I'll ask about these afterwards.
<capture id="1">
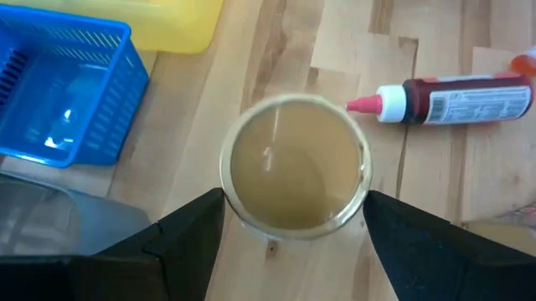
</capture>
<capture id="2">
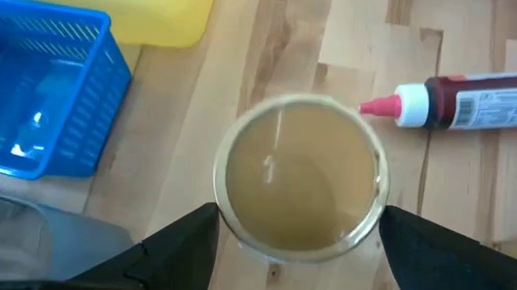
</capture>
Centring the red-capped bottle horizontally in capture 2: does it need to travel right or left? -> left
